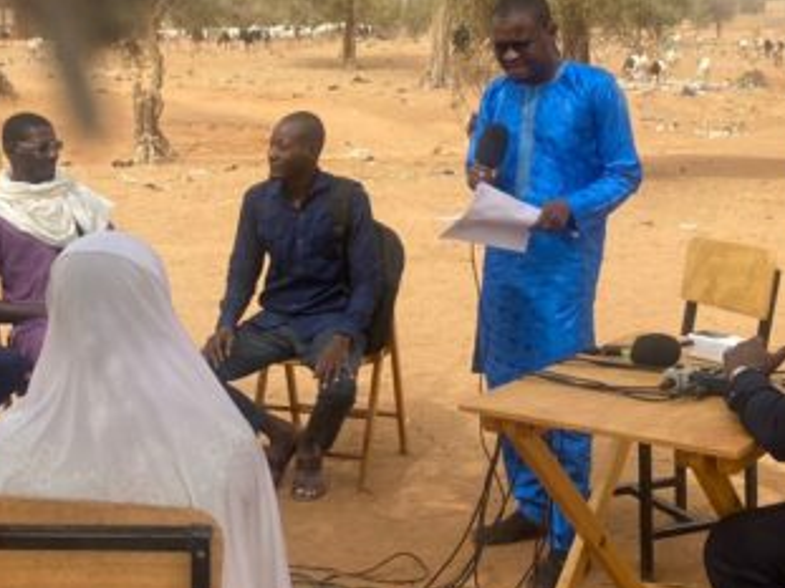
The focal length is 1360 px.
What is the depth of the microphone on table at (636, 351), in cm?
394.3
